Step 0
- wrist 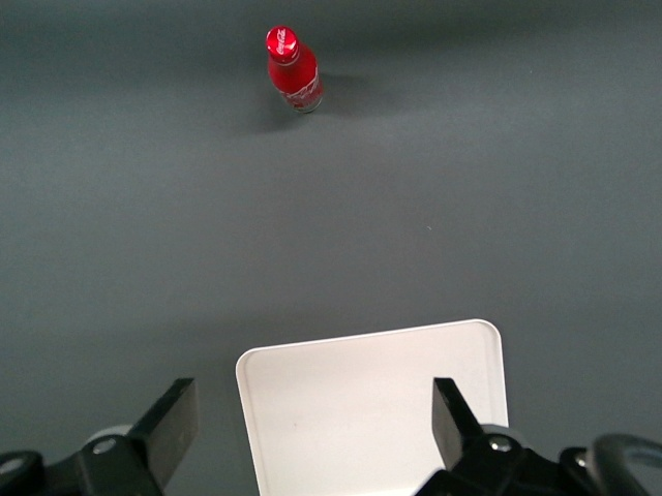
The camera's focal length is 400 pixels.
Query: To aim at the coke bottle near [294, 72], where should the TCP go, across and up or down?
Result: 3.3 centimeters to the left / 19.5 centimeters up
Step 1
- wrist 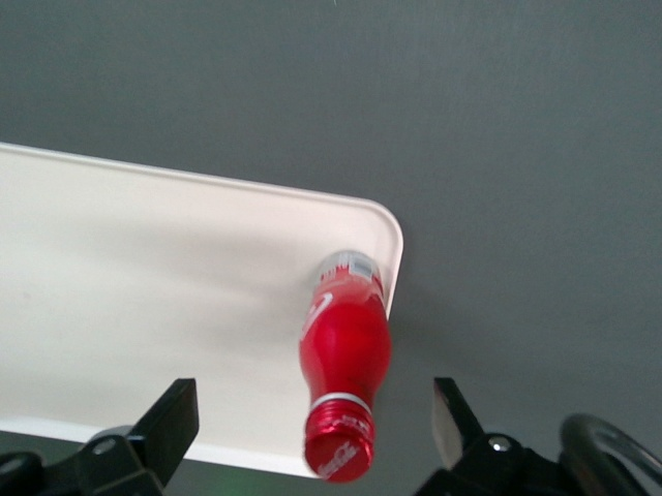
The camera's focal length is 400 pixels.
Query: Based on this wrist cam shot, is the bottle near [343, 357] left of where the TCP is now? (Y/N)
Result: N
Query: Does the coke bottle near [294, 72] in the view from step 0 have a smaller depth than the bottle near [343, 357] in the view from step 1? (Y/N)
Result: N
